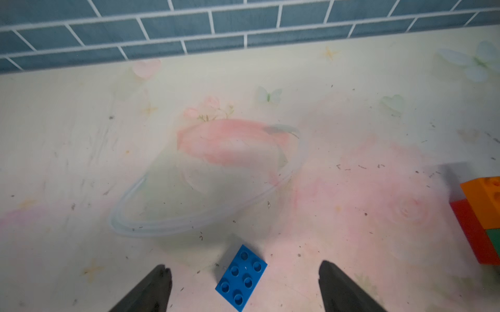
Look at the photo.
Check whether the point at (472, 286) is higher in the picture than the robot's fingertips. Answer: no
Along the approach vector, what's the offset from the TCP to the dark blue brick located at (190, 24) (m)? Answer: roughly 0.322 meters
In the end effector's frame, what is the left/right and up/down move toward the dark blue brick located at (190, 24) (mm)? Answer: left: 96 millimeters, then up: 159 millimeters
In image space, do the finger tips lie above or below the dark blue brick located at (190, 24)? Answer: below
